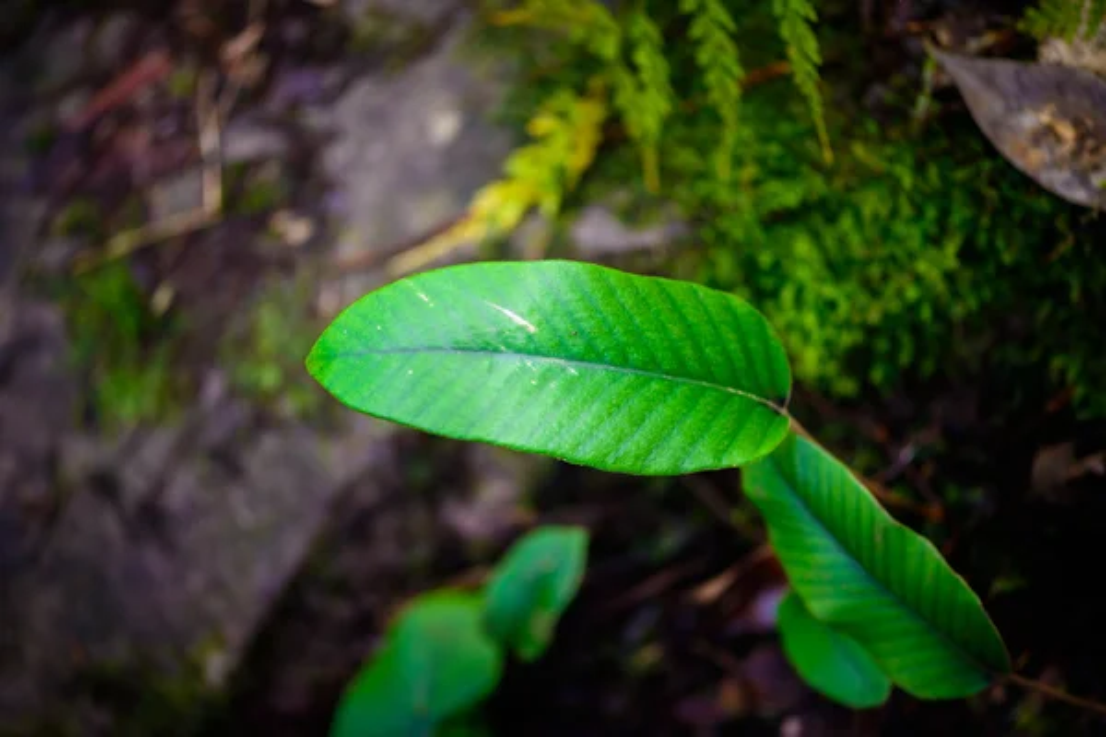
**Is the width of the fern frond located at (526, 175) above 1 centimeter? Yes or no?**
yes

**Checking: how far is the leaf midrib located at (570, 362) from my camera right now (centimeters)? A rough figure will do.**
16 centimeters

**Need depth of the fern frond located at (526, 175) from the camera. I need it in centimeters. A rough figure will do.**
26 centimeters

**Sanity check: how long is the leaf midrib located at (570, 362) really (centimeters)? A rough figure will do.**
8 centimeters

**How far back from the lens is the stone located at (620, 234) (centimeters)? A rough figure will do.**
25 centimeters

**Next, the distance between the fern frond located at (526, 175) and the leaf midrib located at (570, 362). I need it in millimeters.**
115 millimeters

